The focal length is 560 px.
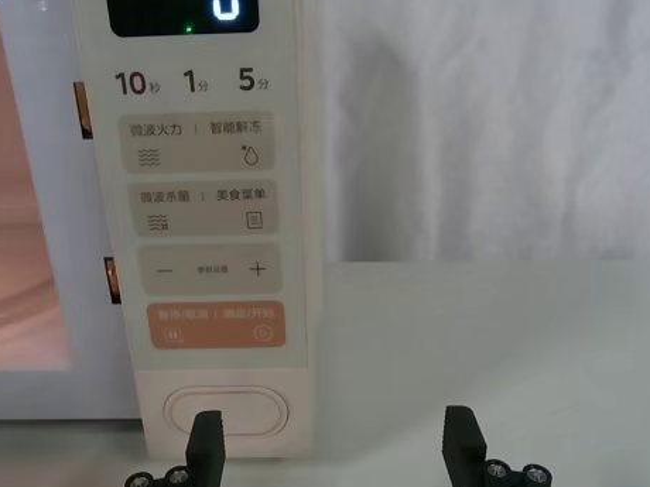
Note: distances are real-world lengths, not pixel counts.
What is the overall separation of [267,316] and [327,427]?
103mm

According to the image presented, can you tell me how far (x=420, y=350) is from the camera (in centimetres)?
37.5

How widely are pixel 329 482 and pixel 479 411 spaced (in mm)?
100

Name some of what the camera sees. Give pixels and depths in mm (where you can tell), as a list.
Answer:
- button (226,411)
- orange key (216,323): 237 mm

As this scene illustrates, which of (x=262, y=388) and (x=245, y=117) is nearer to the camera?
(x=245, y=117)

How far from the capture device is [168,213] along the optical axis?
0.716ft

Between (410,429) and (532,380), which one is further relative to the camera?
(532,380)

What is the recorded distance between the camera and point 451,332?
395 millimetres

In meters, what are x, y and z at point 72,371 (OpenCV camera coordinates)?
(-0.125, 0.064, 0.271)

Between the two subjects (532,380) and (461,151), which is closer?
(532,380)

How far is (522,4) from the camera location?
50.2 cm

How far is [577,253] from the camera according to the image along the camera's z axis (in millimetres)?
592

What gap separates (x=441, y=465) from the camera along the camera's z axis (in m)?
0.282

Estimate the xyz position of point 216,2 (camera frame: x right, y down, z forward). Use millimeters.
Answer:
(-37, -83, 189)

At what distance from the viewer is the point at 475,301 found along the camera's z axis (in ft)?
1.429

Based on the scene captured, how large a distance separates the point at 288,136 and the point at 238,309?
77 millimetres

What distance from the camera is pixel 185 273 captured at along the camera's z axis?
22.8cm
